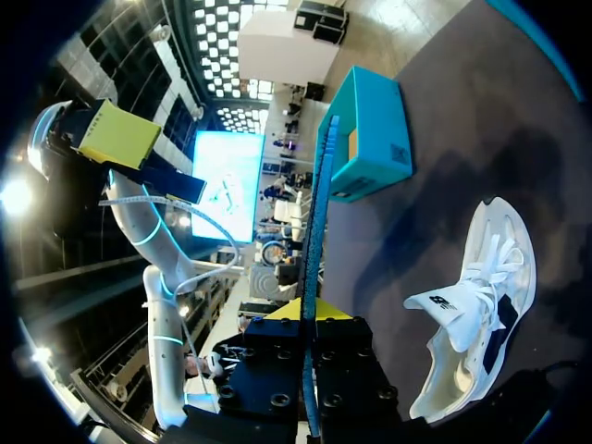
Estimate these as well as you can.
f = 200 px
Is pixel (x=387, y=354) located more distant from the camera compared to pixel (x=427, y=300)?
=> Yes
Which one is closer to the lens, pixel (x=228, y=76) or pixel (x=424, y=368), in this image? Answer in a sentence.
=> Measured from the camera, the closer of pixel (x=228, y=76) and pixel (x=424, y=368) is pixel (x=424, y=368).
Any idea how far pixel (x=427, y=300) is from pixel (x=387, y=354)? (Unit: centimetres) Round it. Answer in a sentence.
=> The segment joining pixel (x=427, y=300) and pixel (x=387, y=354) has a length of 36 cm.
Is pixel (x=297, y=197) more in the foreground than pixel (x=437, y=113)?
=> No
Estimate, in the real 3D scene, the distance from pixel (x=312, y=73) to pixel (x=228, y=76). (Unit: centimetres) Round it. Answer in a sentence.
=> The vector from pixel (x=312, y=73) to pixel (x=228, y=76) has a length of 268 cm.
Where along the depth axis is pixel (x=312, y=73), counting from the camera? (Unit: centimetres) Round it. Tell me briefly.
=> The picture puts pixel (x=312, y=73) at a depth of 417 cm.
